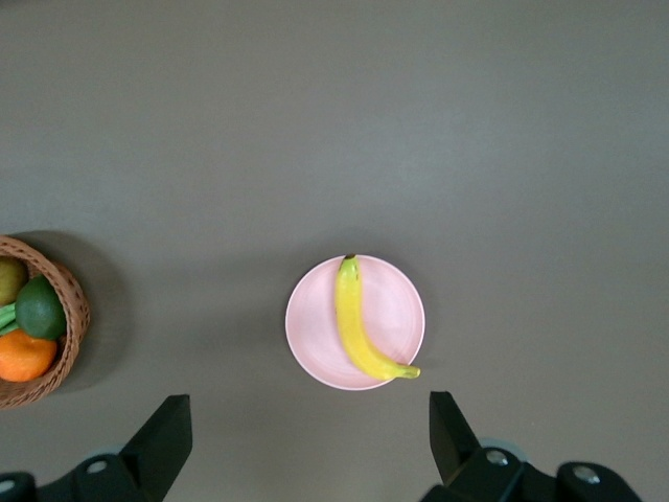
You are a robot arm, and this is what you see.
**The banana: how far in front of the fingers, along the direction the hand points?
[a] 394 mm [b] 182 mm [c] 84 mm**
a

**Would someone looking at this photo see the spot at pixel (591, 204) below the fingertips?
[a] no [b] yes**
a

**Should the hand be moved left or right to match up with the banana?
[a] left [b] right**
b

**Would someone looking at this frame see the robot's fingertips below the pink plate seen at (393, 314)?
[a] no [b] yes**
b

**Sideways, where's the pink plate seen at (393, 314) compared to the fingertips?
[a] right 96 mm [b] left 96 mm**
a

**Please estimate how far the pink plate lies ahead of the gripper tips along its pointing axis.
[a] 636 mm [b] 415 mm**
b

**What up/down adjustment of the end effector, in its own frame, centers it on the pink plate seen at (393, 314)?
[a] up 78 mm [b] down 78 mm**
b

